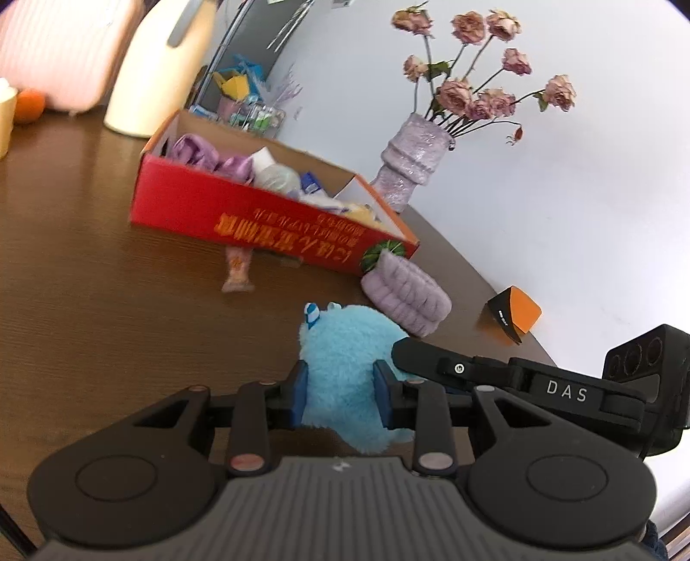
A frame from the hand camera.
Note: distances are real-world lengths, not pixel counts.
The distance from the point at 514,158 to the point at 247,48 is 276.3 centimeters.
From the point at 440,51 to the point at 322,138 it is 77.3 centimeters.
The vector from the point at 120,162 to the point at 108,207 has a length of 11.8 centimeters.
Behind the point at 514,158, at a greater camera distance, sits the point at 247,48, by 155.6 centimeters.
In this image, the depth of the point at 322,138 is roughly 154.7 centimeters.
